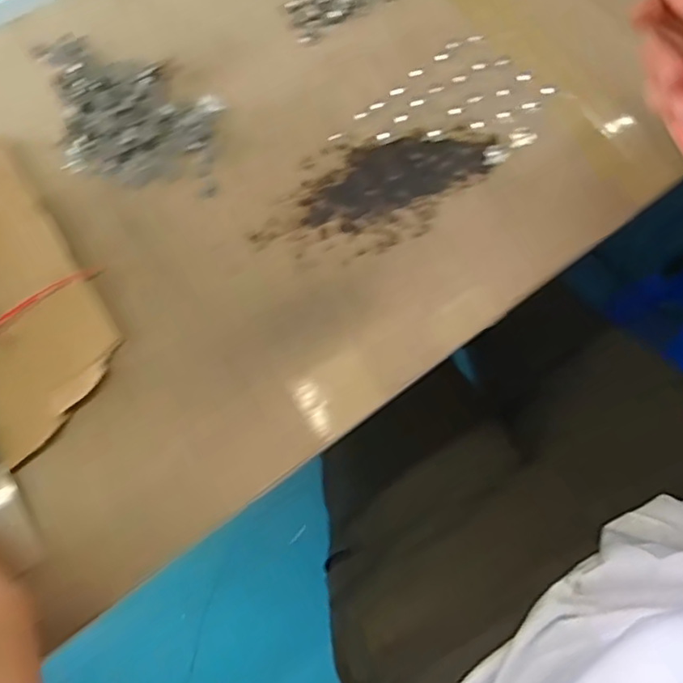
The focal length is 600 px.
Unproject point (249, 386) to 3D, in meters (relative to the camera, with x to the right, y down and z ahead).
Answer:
(-0.056, 0.025, 0.372)

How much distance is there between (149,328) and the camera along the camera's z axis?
38.1 centimetres

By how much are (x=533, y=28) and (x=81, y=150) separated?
346 mm

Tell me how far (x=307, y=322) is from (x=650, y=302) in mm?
438

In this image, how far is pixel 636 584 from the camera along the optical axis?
39.6 cm

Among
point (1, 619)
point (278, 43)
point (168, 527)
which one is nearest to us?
point (1, 619)

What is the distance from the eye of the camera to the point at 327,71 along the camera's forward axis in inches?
16.58

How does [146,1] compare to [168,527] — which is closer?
[168,527]

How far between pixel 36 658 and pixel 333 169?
31.4 cm

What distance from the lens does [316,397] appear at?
0.37 meters

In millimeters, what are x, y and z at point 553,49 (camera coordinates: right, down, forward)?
(159, -219, 421)

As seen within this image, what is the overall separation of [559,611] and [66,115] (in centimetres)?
47.3

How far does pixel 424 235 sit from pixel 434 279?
0.03m

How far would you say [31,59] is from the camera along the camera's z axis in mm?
432

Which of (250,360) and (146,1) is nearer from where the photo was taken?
(250,360)

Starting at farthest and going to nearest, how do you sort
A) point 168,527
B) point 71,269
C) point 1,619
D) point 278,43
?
point 278,43, point 71,269, point 168,527, point 1,619

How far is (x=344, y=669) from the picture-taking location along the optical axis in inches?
21.90

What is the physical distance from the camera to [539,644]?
41.1 cm

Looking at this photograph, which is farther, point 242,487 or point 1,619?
point 242,487

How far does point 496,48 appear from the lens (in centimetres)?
42.3

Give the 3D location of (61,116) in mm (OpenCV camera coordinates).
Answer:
(-201, -161, 414)

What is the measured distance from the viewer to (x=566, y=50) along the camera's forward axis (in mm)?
419

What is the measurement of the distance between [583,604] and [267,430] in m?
0.23
